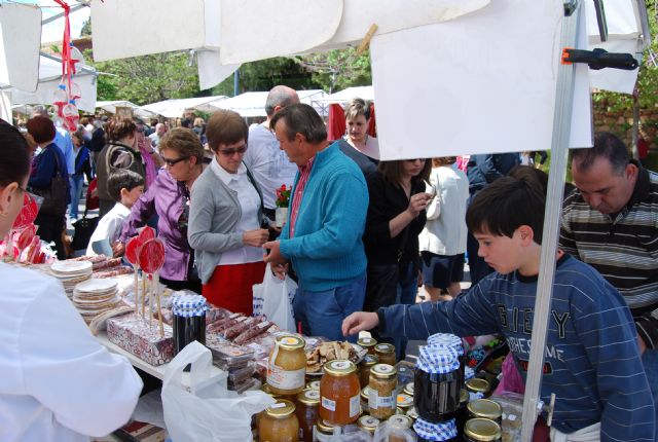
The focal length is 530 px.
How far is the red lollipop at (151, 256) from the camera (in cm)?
228.9
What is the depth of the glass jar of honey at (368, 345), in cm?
223.0
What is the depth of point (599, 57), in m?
1.264
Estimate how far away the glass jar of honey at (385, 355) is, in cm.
217.8
